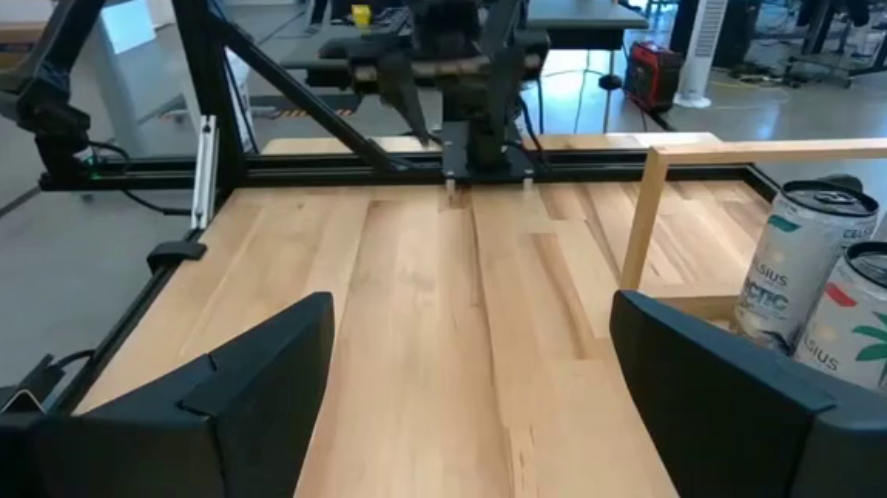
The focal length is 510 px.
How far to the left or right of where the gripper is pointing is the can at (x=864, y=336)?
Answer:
219 millimeters right, roughly.
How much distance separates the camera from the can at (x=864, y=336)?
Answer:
Around 264 millimeters.
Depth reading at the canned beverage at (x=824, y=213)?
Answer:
The depth is 321 millimeters.
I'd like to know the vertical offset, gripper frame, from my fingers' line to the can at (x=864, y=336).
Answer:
Roughly 93 millimeters down.
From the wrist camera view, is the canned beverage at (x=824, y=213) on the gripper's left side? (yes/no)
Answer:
no
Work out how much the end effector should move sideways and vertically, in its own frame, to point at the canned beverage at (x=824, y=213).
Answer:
It's 243 millimeters right and 51 millimeters down in the gripper's frame.
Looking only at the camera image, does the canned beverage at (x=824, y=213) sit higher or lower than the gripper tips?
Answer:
The canned beverage at (x=824, y=213) is higher in the camera image.
